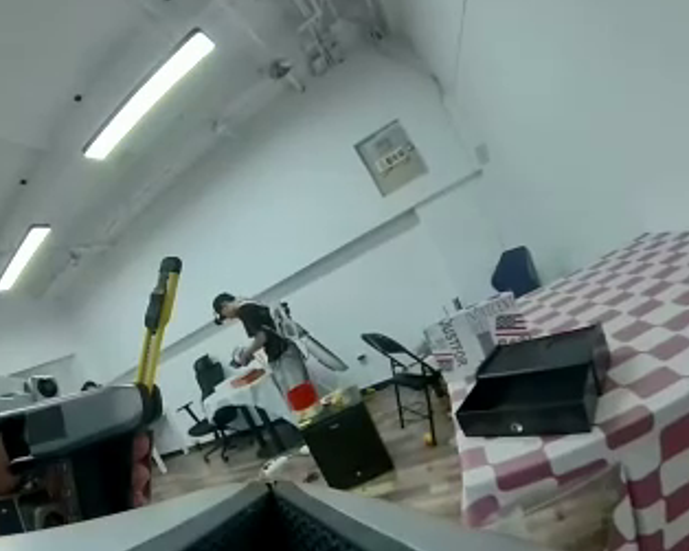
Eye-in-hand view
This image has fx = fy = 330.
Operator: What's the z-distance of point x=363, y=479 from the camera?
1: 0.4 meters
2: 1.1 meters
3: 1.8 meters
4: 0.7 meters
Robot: 3
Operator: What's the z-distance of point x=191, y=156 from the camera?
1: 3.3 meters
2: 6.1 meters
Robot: 1
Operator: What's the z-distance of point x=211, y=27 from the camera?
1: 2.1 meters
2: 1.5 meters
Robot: 1
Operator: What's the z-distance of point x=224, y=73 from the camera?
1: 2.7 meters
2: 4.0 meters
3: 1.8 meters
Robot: 1
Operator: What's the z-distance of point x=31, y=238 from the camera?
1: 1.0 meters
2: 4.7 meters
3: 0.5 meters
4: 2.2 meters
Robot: 4
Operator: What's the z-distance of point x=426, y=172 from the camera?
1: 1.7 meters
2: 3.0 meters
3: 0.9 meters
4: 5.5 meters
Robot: 2
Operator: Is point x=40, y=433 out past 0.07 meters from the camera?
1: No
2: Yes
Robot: 2
